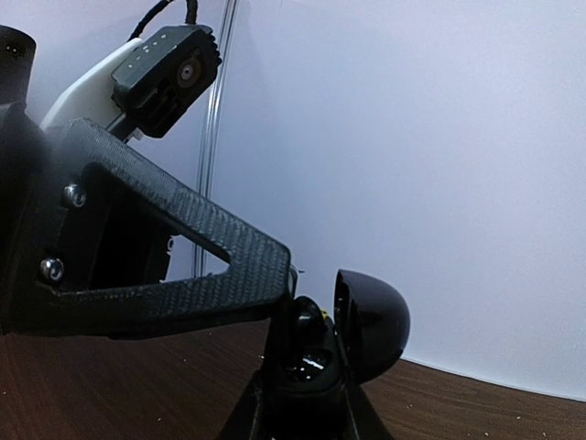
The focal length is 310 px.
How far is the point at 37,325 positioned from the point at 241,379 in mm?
463

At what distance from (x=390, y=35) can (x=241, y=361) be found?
723 millimetres

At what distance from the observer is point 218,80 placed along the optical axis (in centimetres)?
82.9

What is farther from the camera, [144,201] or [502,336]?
[502,336]

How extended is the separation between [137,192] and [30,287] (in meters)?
0.041

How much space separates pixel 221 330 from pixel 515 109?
0.735 m

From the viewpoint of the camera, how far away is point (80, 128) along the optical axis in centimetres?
7.5

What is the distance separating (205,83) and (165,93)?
0.083 feet

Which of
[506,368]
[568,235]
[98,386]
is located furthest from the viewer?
[506,368]

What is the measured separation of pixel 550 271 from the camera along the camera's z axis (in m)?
0.437

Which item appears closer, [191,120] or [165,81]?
[165,81]

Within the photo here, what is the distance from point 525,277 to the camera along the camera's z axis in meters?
0.465

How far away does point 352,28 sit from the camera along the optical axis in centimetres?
62.2

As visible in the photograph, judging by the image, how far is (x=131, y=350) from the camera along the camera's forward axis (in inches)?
18.30

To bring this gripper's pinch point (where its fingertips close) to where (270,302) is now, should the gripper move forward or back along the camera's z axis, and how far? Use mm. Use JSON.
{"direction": "back", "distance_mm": 17}

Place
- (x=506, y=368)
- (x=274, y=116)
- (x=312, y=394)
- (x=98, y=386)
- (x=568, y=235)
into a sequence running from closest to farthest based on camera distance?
(x=312, y=394)
(x=98, y=386)
(x=568, y=235)
(x=506, y=368)
(x=274, y=116)

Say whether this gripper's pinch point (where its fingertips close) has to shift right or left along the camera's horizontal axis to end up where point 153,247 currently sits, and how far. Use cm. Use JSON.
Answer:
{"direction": "left", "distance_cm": 5.6}

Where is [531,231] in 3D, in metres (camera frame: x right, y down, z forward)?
(0.431, 0.024, 0.459)

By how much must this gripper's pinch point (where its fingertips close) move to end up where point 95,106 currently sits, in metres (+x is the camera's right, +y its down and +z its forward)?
(-0.087, -0.101, 0.014)

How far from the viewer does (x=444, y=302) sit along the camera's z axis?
548 millimetres

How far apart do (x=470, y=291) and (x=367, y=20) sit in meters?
0.620

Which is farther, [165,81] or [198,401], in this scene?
[198,401]

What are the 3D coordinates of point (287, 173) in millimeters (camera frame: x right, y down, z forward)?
(-25, -105, 733)

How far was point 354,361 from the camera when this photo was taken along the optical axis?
0.223 feet

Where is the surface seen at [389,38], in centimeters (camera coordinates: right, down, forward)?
(20.1, -39.2, 57.9)

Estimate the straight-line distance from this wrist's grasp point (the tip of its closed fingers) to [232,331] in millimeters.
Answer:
569

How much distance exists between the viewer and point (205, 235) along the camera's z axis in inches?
3.05
